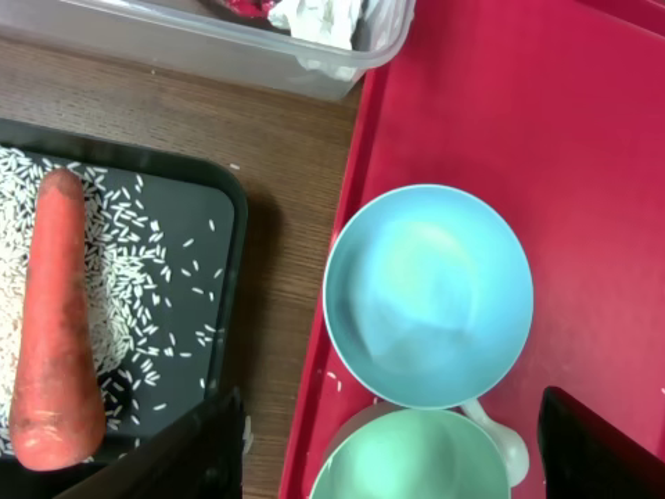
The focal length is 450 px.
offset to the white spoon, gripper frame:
0.078 m right; 0.180 m down; 0.152 m forward
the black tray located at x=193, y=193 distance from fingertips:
0.209 m
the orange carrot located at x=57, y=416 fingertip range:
0.204 m
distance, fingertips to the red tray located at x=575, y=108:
0.290 m
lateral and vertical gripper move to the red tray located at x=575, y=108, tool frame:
0.128 m right; 0.023 m up
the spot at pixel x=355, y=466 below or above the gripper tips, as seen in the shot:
below
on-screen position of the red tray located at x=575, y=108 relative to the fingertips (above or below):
above
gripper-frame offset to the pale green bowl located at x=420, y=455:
0.017 m right; 0.179 m down; 0.135 m forward
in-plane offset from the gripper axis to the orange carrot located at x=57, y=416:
0.161 m left; 0.092 m down
